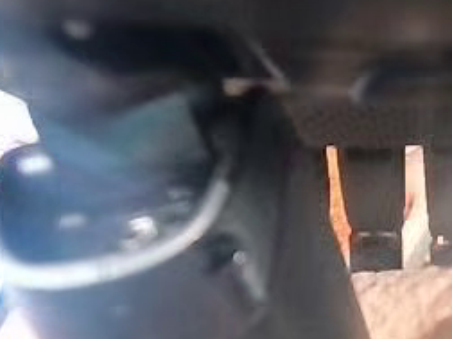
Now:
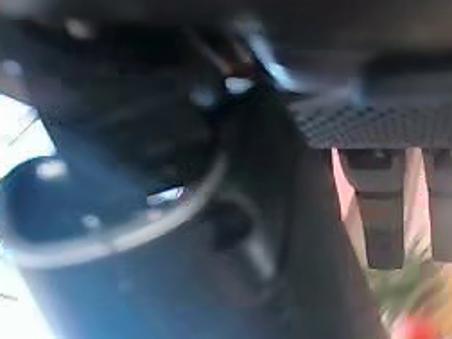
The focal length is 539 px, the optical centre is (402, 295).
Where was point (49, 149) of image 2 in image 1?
on the gripper
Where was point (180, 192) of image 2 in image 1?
moved
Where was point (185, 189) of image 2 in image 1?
moved
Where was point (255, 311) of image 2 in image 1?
on the gripper
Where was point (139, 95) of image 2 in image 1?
on the gripper
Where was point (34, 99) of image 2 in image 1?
on the gripper
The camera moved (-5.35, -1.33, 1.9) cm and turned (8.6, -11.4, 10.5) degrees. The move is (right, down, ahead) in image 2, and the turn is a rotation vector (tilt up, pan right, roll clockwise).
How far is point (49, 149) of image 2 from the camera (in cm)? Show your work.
In image 1: it moves with the camera, so can't triangulate
Depth by eye ≈ 5.2 cm
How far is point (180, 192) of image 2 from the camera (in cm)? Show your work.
In image 1: it moved, so can't triangulate
Depth by eye ≈ 4.9 cm
